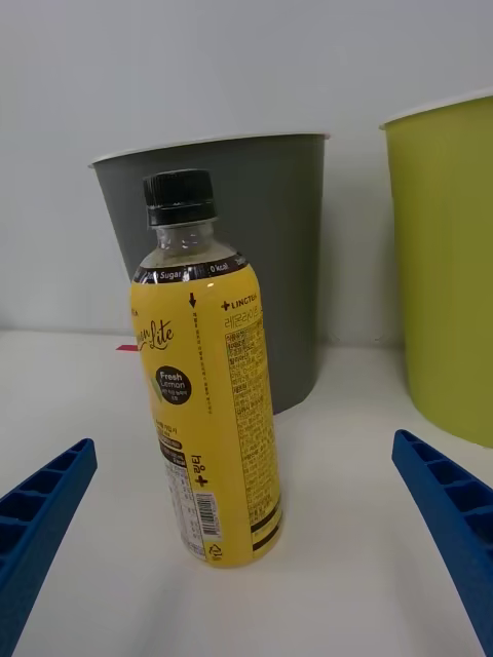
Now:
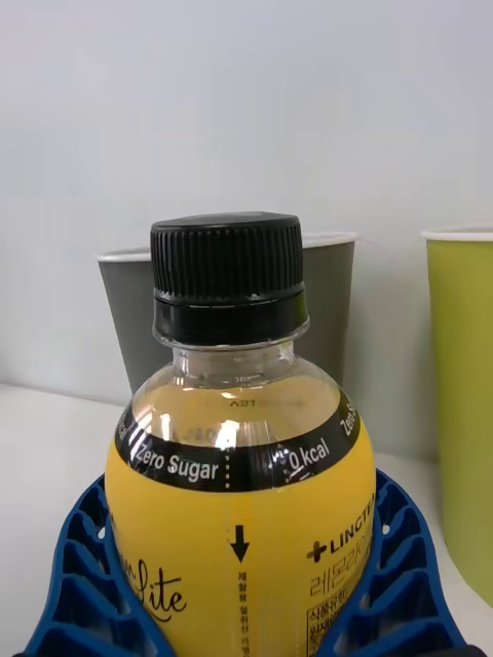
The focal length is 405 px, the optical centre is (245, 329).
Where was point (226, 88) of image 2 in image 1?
[195, 5]
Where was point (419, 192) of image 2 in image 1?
[379, 99]
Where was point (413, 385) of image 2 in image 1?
[381, 283]
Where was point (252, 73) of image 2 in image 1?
out of view
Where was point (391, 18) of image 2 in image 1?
out of view
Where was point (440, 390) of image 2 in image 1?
[400, 263]
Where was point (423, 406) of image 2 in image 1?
[391, 301]
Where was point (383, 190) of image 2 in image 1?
[347, 99]
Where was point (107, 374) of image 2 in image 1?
[99, 306]
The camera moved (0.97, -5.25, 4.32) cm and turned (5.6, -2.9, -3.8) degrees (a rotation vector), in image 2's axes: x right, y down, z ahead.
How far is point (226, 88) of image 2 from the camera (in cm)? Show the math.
Same point in image 1: (195, 5)
Lens distortion: too large to triangulate
Depth by eye: about 38.0 cm
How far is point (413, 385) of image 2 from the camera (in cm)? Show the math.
Same point in image 1: (381, 283)
Lens distortion: small
Without the rotation = (381, 283) rotated by (-5.6, 2.9, 3.8) degrees = (405, 332)
Shift in y = 332 - 385 = -53 px
Pixels from centre = 332 - 329 = 3 px
Depth = (focal length * move down - pixels from centre * move ahead) / shift = (405 * (-5.25) - 3 * 4.32) / (-53) = (-2126.25 - 12.96) / (-53) = -2139.21 / (-53) = 40.4 cm
